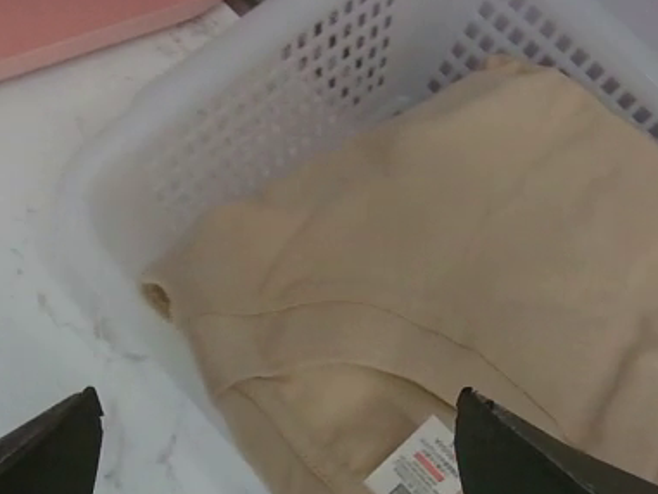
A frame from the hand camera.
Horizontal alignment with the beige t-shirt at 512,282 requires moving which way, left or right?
right
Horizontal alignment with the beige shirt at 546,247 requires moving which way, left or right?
right
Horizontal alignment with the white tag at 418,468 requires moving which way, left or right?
right
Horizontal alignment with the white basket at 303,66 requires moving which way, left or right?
right
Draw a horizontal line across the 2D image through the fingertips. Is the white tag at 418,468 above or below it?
below
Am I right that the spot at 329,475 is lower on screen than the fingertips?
yes
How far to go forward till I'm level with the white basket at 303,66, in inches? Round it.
9 in
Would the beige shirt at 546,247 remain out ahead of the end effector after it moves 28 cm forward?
no
